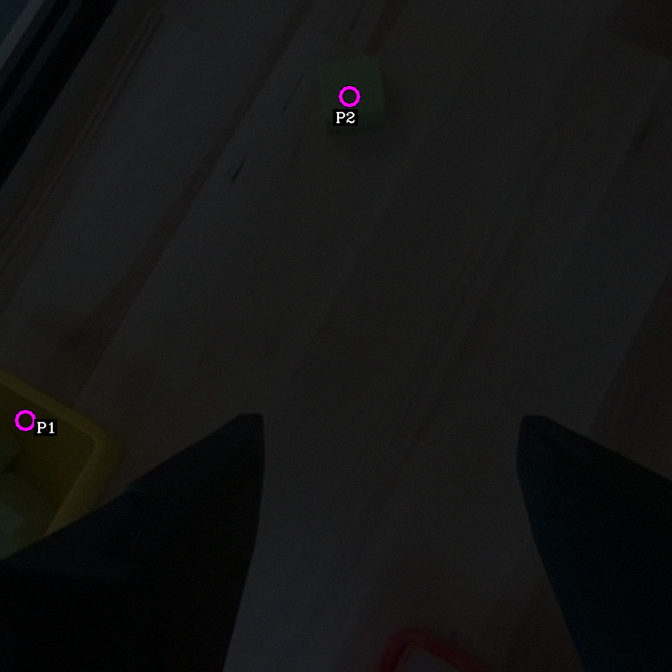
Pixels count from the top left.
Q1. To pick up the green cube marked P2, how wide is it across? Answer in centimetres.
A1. roughly 3.1 centimeters

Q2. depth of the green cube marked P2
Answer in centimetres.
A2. roughly 29.8 centimeters

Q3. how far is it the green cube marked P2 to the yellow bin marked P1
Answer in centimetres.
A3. roughly 22.7 centimeters

